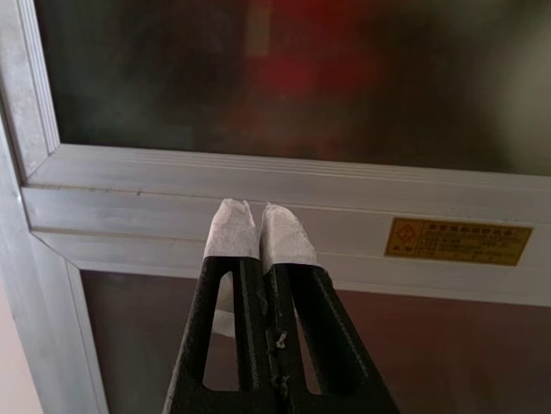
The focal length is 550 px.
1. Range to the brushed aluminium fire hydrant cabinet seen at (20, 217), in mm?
400
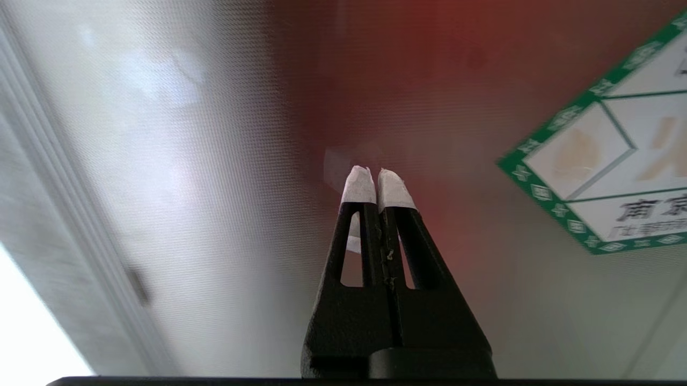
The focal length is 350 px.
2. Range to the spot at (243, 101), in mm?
250
